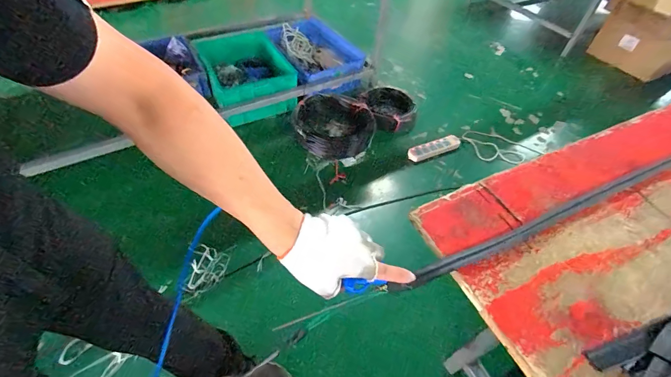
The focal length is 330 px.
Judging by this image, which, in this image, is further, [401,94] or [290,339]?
[401,94]

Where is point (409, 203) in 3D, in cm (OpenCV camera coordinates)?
(32.8, 6.8, 146.8)

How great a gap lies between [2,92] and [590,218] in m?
0.817

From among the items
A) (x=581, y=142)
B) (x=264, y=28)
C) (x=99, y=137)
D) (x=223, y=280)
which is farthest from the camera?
(x=264, y=28)

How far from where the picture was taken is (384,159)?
167.7 cm

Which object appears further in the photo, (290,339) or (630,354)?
(290,339)

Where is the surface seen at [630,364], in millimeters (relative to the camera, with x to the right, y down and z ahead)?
(345, 206, 389)

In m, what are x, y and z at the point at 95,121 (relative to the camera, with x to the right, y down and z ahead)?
(-0.335, -0.094, 0.463)

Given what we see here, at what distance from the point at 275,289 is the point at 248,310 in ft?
0.385

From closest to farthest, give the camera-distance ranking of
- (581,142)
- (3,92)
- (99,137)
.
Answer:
(3,92) < (99,137) < (581,142)

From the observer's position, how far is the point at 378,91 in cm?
194.1

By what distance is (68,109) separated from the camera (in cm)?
43.6

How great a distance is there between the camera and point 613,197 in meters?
0.549

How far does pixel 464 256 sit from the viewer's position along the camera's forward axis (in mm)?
473

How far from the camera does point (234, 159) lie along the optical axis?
39.1cm

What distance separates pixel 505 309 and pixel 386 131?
54.98 inches

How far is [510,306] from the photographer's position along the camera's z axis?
1.418 ft

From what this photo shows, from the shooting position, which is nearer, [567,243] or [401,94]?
[567,243]

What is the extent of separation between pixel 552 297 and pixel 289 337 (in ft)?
2.888

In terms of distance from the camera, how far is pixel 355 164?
65.48 inches

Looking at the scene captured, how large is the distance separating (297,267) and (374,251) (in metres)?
0.104

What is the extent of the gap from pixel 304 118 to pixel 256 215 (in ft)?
4.720

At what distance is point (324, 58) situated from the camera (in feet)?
6.761
